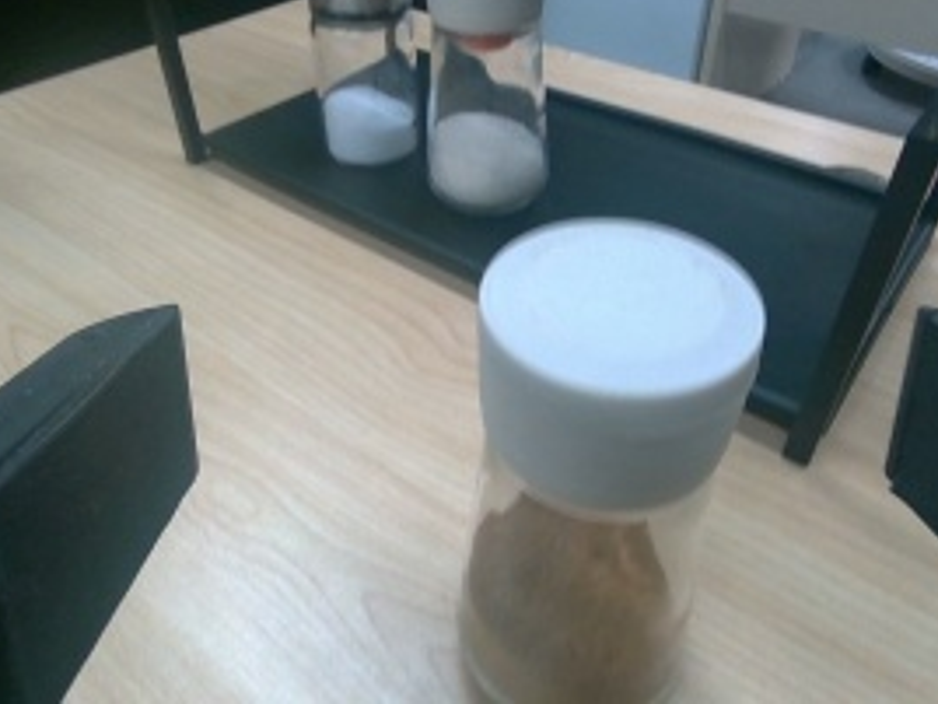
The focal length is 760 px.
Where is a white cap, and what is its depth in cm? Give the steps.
Position in the image: (617, 306)
Edges: (623, 222), (623, 509)
Apparent size = 509 - 222 = 287 px
Real size ≈ 6.9 cm
Depth = focal length · real size / apparent size = 760 · 6.9 / 287 = 18.3 cm
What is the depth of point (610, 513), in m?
0.172
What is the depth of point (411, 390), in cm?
35.9
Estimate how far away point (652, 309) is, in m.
0.166
